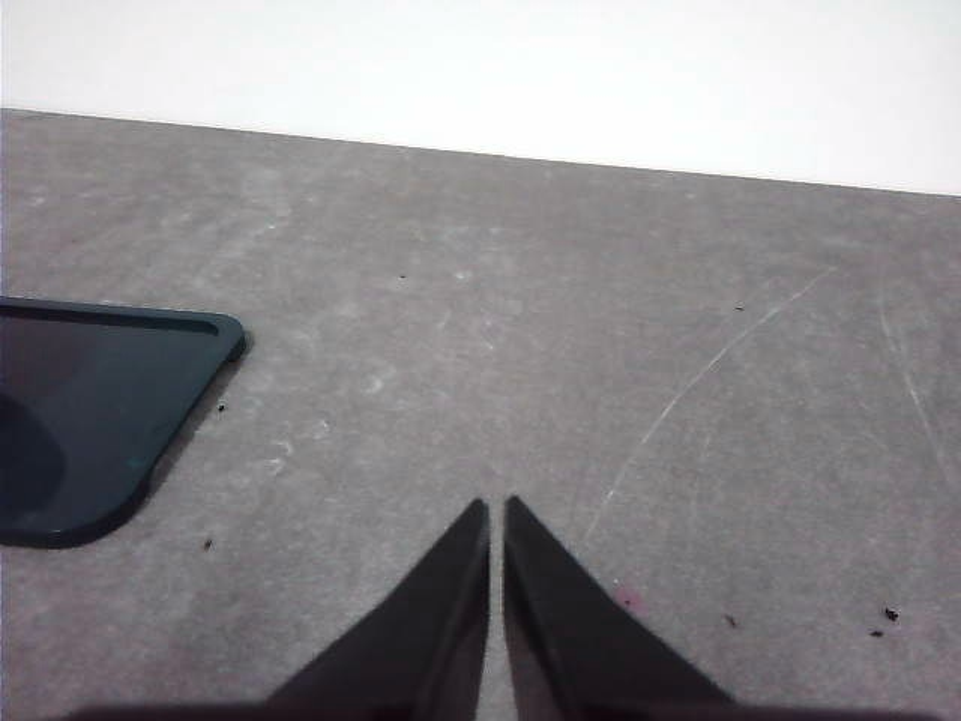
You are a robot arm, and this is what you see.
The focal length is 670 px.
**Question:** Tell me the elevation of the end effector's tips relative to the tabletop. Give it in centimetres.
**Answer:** 11.3

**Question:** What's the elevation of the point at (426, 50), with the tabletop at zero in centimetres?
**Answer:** 9.0

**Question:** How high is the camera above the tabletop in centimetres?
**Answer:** 20.6

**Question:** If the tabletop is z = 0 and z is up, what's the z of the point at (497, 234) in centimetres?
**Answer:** 0.0

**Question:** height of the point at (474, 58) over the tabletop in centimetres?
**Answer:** 8.7

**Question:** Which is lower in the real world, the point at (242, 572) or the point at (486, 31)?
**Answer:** point at (242, 572)

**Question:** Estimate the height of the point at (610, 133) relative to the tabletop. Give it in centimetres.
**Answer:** 3.2

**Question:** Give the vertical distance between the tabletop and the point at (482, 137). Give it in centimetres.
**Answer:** 1.8

